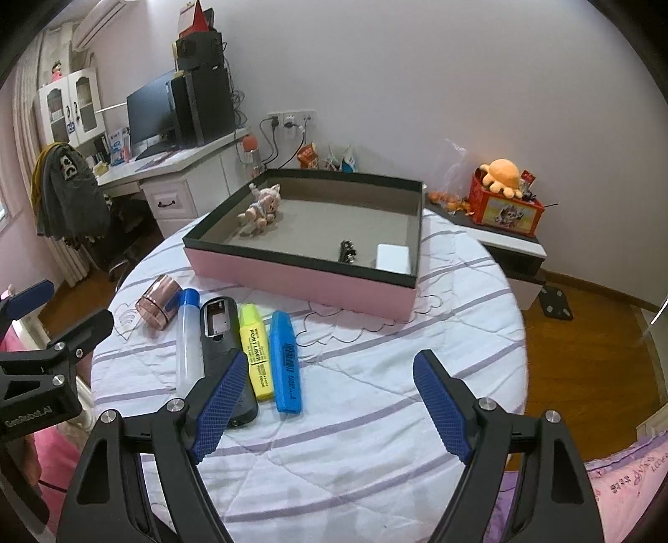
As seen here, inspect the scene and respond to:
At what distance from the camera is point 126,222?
1102 millimetres

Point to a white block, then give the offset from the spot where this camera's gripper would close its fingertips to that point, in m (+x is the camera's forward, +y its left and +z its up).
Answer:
(392, 258), offset (0.151, -0.069, 0.068)

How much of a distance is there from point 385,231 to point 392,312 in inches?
6.13

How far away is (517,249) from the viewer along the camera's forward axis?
0.828 meters

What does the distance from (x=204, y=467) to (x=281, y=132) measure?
131.8cm

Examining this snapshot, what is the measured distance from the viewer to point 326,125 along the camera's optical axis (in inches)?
40.90

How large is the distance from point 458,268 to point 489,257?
0.067 metres

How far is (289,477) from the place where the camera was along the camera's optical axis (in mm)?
148

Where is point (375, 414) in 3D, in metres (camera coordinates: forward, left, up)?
(0.183, -0.037, -0.101)

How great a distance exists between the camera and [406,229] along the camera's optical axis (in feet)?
1.193

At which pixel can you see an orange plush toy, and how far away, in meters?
[503,176], 0.791 meters

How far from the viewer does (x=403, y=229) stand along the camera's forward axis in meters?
0.364

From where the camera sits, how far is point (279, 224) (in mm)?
383

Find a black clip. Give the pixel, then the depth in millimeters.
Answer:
[347, 251], 311 millimeters

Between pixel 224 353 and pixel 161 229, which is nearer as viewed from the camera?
pixel 224 353

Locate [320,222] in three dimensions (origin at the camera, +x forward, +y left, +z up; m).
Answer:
(0.384, 0.013, 0.097)

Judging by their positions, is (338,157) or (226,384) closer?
(226,384)

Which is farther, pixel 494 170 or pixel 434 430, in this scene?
pixel 494 170

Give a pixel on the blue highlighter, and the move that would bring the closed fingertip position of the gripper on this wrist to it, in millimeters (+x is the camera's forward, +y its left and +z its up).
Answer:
(286,361), offset (81, 37, -27)

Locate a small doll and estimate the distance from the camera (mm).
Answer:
(261,206), 360 mm

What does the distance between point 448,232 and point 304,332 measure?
0.259 m

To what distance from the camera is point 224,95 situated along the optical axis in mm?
892
